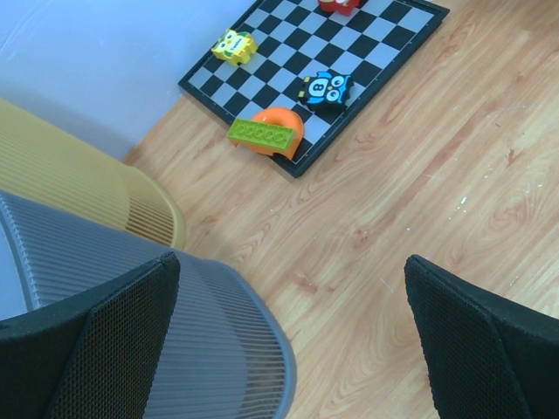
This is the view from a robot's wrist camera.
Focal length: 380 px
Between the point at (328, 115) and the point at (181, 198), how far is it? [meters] 0.259m
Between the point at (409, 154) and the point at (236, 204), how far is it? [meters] 0.248m
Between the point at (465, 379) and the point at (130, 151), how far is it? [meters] 0.684m
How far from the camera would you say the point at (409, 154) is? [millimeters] 475mm
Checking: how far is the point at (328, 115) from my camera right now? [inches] 20.5in
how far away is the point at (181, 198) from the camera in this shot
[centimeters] 59.4cm
